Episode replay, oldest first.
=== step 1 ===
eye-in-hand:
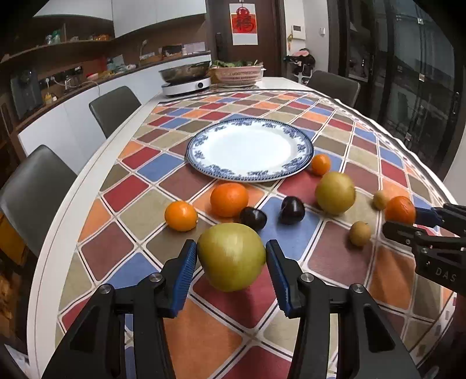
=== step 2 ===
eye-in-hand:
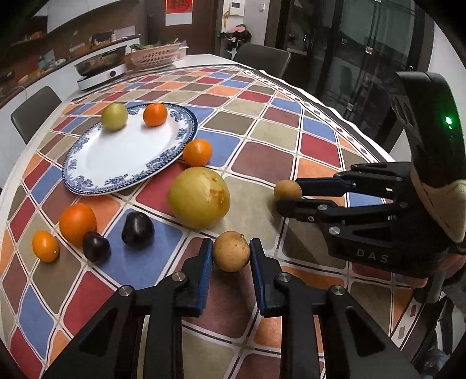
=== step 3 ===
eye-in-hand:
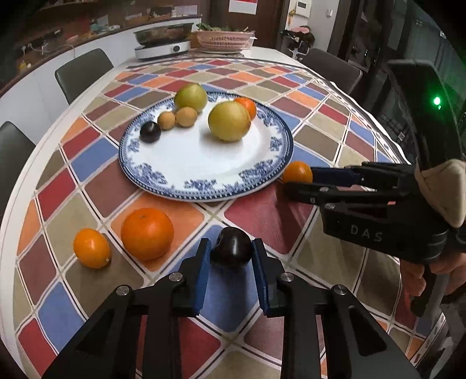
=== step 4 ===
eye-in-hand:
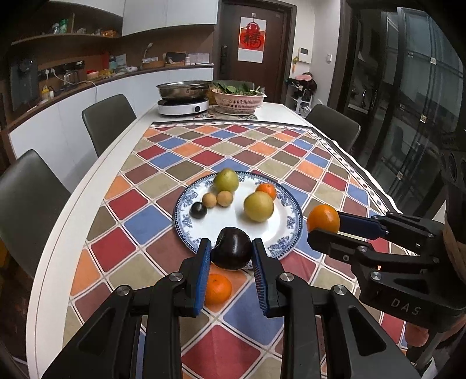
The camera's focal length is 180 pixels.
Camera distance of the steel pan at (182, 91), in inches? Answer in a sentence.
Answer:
The camera depth at the steel pan at (182, 91) is 26 in.
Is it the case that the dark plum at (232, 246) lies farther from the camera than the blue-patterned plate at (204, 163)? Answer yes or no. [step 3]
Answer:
No.
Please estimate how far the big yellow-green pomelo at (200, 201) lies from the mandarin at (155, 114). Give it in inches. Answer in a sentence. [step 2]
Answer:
A string stretched from the big yellow-green pomelo at (200, 201) to the mandarin at (155, 114) would measure 8 in.
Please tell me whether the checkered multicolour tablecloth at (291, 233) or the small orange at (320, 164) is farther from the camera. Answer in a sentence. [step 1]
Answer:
Comparing the small orange at (320, 164) and the checkered multicolour tablecloth at (291, 233), the more distant object is the small orange.
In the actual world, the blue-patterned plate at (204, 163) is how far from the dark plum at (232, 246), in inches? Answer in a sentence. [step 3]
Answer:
The distance from the blue-patterned plate at (204, 163) to the dark plum at (232, 246) is 4 in.
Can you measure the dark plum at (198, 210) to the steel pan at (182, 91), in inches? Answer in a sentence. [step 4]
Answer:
The distance of the dark plum at (198, 210) from the steel pan at (182, 91) is about 24 in.
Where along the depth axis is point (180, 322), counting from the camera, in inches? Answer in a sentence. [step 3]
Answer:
From the lens, point (180, 322) is about 4 in away.
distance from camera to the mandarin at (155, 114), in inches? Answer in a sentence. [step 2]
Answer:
The camera is separated from the mandarin at (155, 114) by 9 in.
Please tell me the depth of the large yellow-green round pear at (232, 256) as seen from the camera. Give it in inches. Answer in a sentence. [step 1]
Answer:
Measured from the camera, the large yellow-green round pear at (232, 256) is 4 in away.
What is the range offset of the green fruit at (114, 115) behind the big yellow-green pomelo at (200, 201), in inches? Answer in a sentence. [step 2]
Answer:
Relative to the big yellow-green pomelo at (200, 201), the green fruit at (114, 115) is further back by 4 in.
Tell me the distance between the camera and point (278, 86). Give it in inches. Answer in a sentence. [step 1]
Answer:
Point (278, 86) sits 30 in from the camera.
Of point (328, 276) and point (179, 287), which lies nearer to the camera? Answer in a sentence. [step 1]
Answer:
Looking at point (328, 276) and point (179, 287), what sits nearer the lens is point (179, 287).
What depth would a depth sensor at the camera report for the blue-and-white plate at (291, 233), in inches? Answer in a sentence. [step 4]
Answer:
The camera sees the blue-and-white plate at (291, 233) at a depth of 11 in.
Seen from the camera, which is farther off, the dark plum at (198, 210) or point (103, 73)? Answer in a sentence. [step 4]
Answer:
Depth comparison of the dark plum at (198, 210) and point (103, 73): the farther is point (103, 73).
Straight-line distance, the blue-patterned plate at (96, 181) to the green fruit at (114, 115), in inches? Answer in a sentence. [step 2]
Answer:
distance from the blue-patterned plate at (96, 181) to the green fruit at (114, 115) is roughly 5 in
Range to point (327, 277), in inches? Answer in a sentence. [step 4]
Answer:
In camera coordinates, point (327, 277) has a depth of 9 in.
